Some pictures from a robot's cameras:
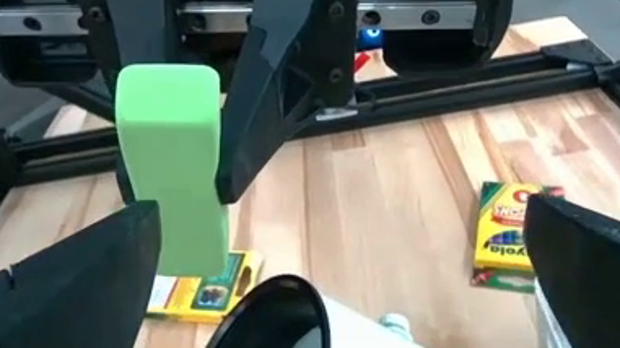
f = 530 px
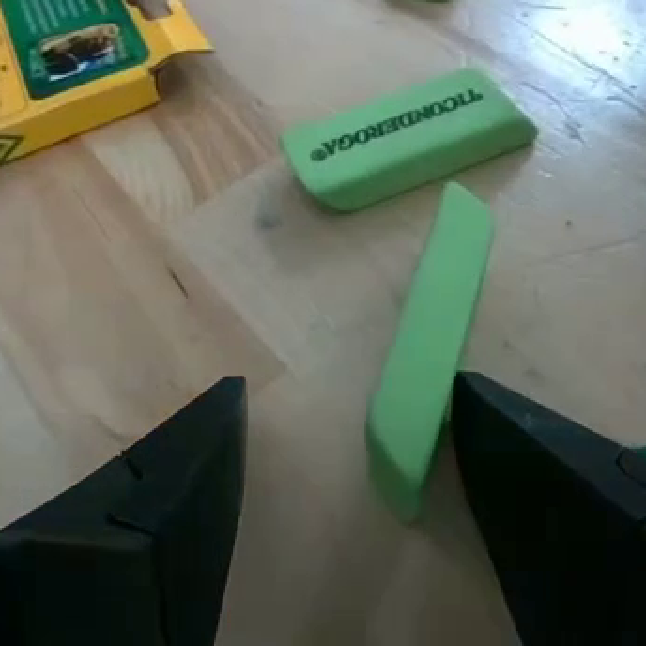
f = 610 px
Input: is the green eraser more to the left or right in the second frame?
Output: right
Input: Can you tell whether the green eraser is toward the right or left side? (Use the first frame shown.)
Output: left
